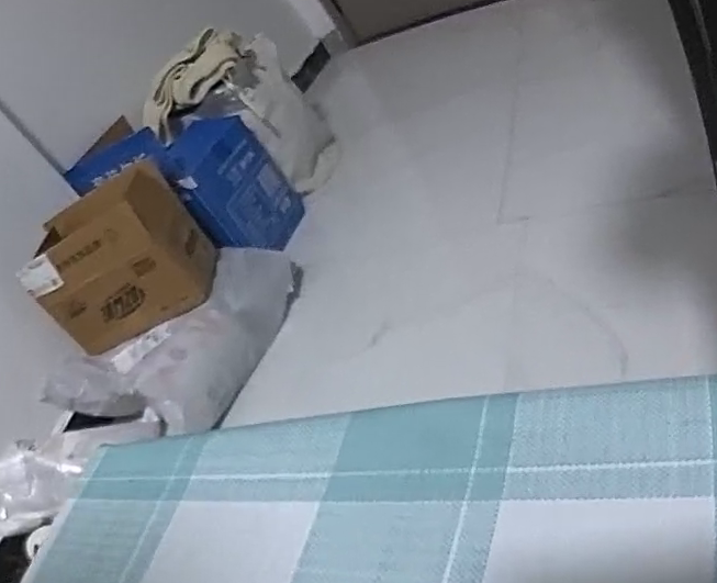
how far away is the spot at 22,464 from the spot at 260,360
I need it in millimetres. Roughly is fine. Say it as you would aloud.

Four hundred thirty-one millimetres.

how far away is the spot at 382,102 from the spot at 346,511
I need it in millimetres. Roughly is fine. Say it as you would aloud.

One thousand seven hundred eighteen millimetres.

how far away is the spot at 708,520 from the spot at 437,567
I need it in millimetres. Roughly is fine. Say it as you would aloud.

Eighty-six millimetres.

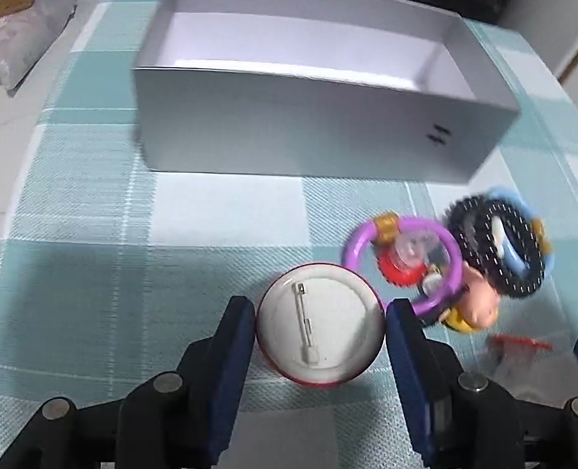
how far away is the spot at 567,78 from the spot at 330,121
I need it in millimetres. Roughly is fine. Say it as you would aloud.

Four hundred fifty-nine millimetres.

how far away is the spot at 327,279 from the spot at 555,2
I need it in millimetres. Roughly is fine. Say it as you would aloud.

Five hundred twenty-one millimetres.

how far away is the spot at 408,51 from the spot at 142,115
I need it in millimetres. Roughly is fine. Say it as you would aloud.

One hundred seventy-nine millimetres.

